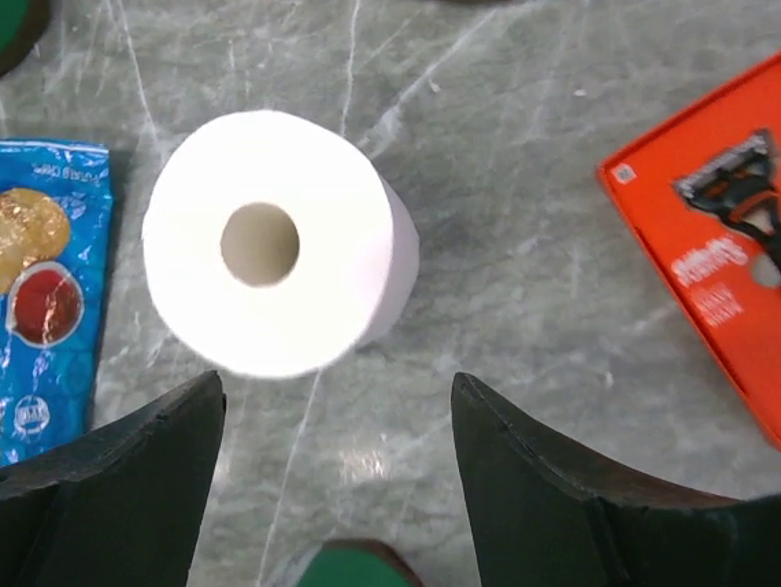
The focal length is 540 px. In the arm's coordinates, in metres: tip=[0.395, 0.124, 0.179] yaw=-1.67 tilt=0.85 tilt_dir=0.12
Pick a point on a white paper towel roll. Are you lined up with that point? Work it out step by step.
White paper towel roll: at (281, 247)
Where the gripper would land if it went straight down: (419, 337)
Error right in the picture ≈ -0.046 m
Error up in the picture ≈ 0.046 m
Picture right, in the arm's axes = (cos(yaw), sin(yaw)) = (cos(-1.67), sin(-1.67)) = (-0.099, -0.995)
Picture up, in the arm's axes = (-sin(yaw), cos(yaw)) = (0.995, -0.099)
Move = error right × picture right + error up × picture up = -0.046 × (-0.099, -0.995) + 0.046 × (0.995, -0.099) = (0.050, 0.041) m
New position = tip + move = (0.395, 0.124) + (0.050, 0.041) = (0.445, 0.165) m
Length of the move = √(0.050² + 0.041²) = 0.065 m
Lined up (within 0.02 m)? 0.065 ≥ 0.02, so no
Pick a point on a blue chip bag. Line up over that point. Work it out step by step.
Blue chip bag: at (7, 216)
Where the gripper would land if it went straight down: (419, 337)
Error right in the picture ≈ -0.263 m
Error up in the picture ≈ 0.076 m
Picture right, in the arm's axes = (cos(yaw), sin(yaw)) = (cos(-1.67), sin(-1.67)) = (-0.099, -0.995)
Picture up, in the arm's axes = (-sin(yaw), cos(yaw)) = (0.995, -0.099)
Move = error right × picture right + error up × picture up = -0.263 × (-0.099, -0.995) + 0.076 × (0.995, -0.099) = (0.102, 0.254) m
New position = tip + move = (0.395, 0.124) + (0.102, 0.254) = (0.497, 0.378) m
Length of the move = √(0.102² + 0.254²) = 0.274 m
Lined up already (within 0.02 m)? 0.274 ≥ 0.02, so no
